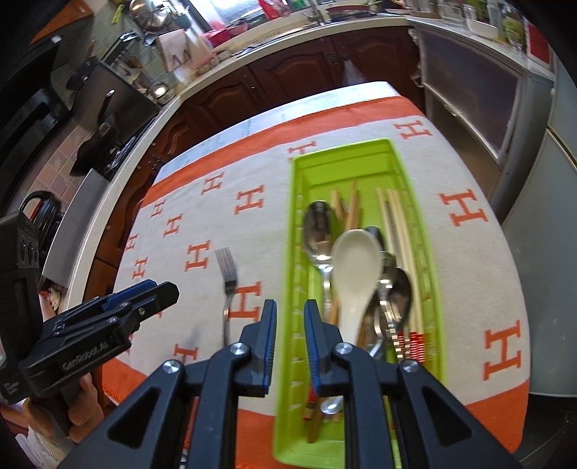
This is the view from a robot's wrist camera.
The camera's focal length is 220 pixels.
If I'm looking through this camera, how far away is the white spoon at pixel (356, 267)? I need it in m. 0.166 m.
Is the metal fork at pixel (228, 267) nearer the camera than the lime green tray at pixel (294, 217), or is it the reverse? The lime green tray.
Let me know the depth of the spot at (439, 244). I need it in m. 0.177 m.
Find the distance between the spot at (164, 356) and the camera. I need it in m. 0.246 m.
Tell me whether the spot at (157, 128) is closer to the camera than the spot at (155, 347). No.
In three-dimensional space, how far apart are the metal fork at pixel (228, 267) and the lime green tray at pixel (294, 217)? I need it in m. 0.113 m.
